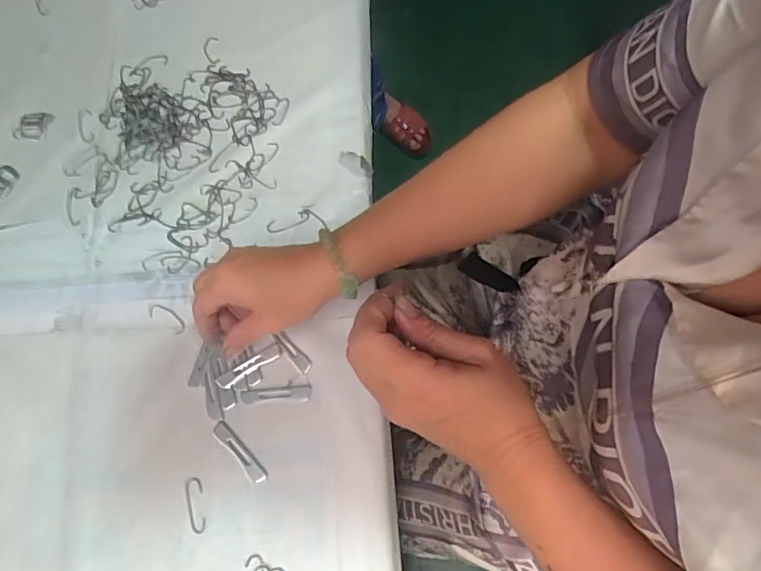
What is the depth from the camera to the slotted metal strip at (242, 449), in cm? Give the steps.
Opposite edges: (216, 423), (264, 480)
Real span across the view ≈ 5.9 cm
Span in pixels = √((264 − 216)² + (480 − 423)²) = 75 px
Focal length ≈ 530 px
Depth = focal length × real span ÷ span in pixels = 530 × 5.9 ÷ 75 = 41.7 cm
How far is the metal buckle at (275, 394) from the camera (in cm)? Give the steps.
Opposite edges: (240, 396), (311, 391)
Real span across the view ≈ 5.9 cm
Span in pixels = √((311 − 240)² + (396 − 391)²) = 71 px
Depth = focal length × real span ÷ span in pixels = 530 × 5.9 ÷ 71 = 44.0 cm
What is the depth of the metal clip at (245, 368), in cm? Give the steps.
Opposite edges: (218, 386), (279, 347)
Real span across the view ≈ 6.1 cm
Span in pixels = √((279 − 218)² + (386 − 347)²) = 72 px
Depth = focal length × real span ÷ span in pixels = 530 × 6.1 ÷ 72 = 44.9 cm
